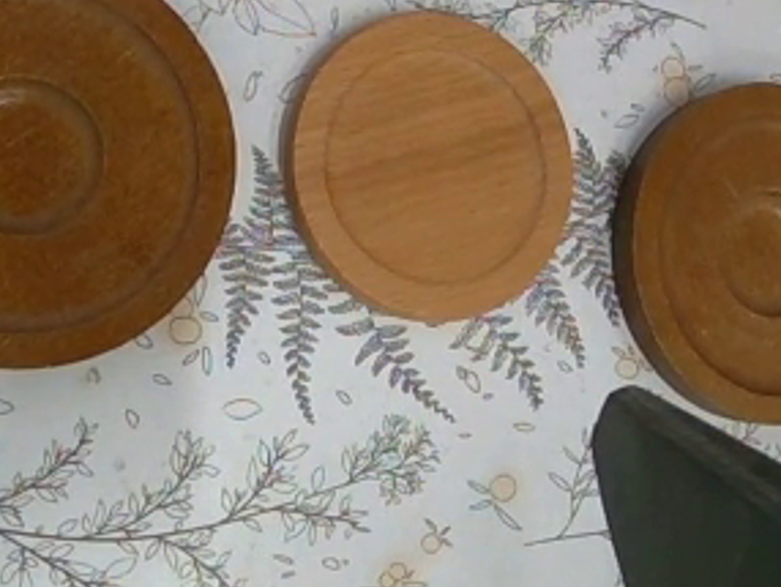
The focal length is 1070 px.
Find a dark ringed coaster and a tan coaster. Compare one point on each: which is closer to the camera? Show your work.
Dark ringed coaster: pixel (15, 154), depth: about 27.0 cm
Tan coaster: pixel (430, 167), depth: about 30.6 cm
Depths: 27.0 < 30.6
Closer to the camera: dark ringed coaster
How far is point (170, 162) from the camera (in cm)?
27.9
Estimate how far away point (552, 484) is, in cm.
31.8
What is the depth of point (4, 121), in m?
0.270
